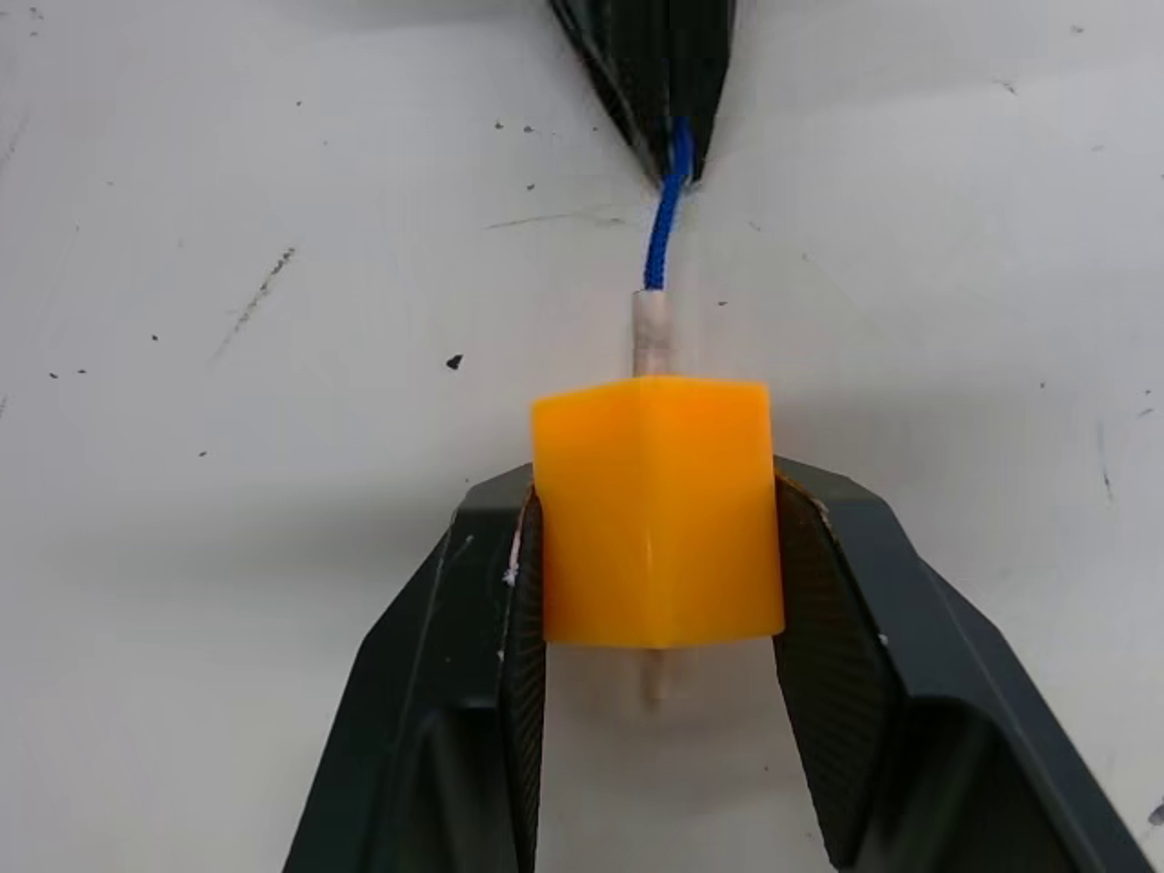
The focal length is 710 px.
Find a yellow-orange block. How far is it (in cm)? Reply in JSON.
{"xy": [652, 464], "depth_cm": 7.9}
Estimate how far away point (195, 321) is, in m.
0.11
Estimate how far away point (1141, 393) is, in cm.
10.7
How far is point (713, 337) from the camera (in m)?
0.11
